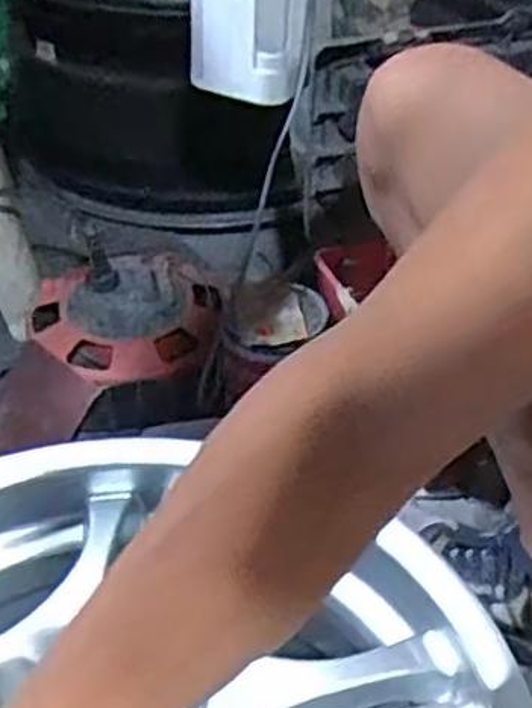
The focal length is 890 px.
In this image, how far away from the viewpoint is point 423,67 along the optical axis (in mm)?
518

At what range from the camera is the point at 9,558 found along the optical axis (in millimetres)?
605

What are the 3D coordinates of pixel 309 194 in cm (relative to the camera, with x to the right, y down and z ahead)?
(4.4, -15.2, 85.5)

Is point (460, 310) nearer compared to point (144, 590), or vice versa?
point (460, 310)

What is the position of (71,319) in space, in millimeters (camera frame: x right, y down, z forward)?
(-185, -33, 893)

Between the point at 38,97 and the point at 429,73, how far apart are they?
65.2cm

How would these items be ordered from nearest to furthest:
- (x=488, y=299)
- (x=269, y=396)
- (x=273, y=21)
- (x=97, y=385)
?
(x=488, y=299), (x=269, y=396), (x=273, y=21), (x=97, y=385)

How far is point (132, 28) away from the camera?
0.984 metres

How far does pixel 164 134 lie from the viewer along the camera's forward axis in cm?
110.8

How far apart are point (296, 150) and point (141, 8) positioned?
0.269 m

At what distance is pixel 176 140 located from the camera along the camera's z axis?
1117mm

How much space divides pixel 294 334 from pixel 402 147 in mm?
311

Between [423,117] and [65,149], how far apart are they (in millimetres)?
690

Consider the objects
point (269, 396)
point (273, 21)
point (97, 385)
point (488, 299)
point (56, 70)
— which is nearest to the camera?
point (488, 299)

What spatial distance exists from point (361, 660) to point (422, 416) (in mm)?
224

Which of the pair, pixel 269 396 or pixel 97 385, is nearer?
pixel 269 396

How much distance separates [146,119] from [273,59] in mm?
342

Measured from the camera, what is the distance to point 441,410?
316 millimetres

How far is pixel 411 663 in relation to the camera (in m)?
0.484

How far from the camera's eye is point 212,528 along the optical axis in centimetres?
33.5

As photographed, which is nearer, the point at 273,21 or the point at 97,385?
the point at 273,21

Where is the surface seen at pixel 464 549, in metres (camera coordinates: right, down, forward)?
(0.161, 0.159, 0.702)

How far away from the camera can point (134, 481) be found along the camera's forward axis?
0.610 metres
